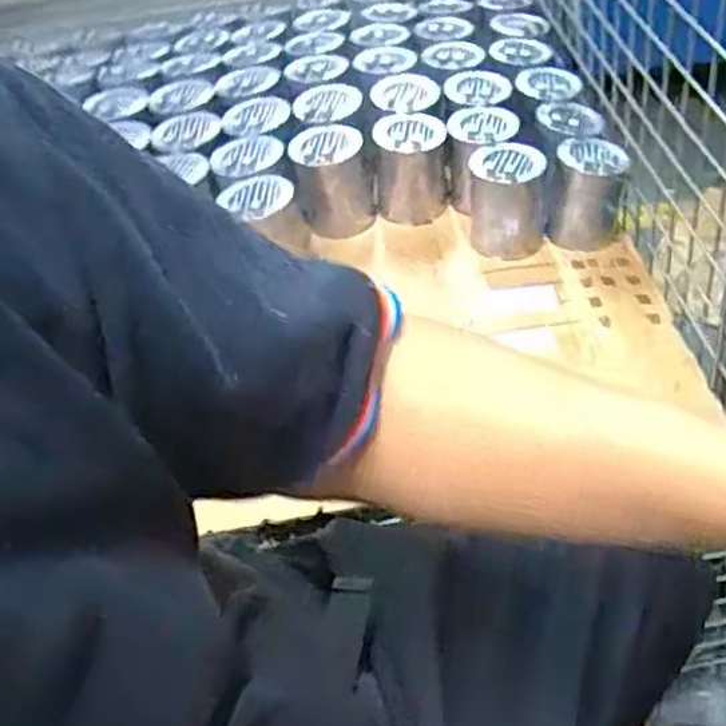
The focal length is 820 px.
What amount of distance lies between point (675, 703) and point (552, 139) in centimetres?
74.7

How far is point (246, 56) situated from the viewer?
1.227 metres

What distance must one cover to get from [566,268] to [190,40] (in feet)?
2.357

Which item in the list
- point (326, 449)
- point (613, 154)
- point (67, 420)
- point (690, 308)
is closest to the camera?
point (67, 420)

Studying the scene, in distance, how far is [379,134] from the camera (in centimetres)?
99.1

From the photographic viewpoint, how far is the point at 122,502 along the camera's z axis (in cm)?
29.1

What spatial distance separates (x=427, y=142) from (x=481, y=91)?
0.413 ft

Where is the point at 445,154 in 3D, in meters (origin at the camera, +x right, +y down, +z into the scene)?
(0.106, -0.262, 0.982)

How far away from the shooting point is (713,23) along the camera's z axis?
24.84 inches

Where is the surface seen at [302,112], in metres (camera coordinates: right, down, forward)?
(-0.070, -0.323, 1.037)

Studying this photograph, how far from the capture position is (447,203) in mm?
1024

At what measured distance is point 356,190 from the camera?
3.323 ft

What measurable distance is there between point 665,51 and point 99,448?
2.265 ft

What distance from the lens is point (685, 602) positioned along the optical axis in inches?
23.67

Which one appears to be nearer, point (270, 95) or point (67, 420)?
point (67, 420)

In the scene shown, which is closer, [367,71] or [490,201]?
[490,201]

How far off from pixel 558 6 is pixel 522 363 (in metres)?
0.840

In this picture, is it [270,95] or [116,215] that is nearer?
[116,215]

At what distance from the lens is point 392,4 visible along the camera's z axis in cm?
129.5

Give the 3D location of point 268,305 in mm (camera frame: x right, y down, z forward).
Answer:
(-36, -26, 342)

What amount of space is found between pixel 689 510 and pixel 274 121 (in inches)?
34.12

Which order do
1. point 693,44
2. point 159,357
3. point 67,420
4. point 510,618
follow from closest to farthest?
point 67,420, point 159,357, point 510,618, point 693,44

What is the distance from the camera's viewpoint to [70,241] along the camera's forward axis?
0.886 feet
